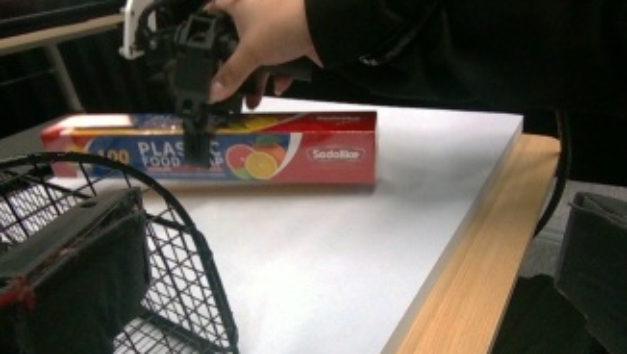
### Range to pixel x=543, y=10 (centimeters)? Reply in plain English.
Approximately 27 cm.

### Estimate depth: pixel x=349, y=25. (Unit: centimeters) Reply in plain English.
Estimated at 32 cm.

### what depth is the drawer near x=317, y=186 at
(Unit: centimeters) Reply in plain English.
I don't see the drawer anywhere in the frame.

### Estimate the camera's range to the box near x=224, y=149. (Unit: centimeters) Reply in plain English.
Around 39 cm.

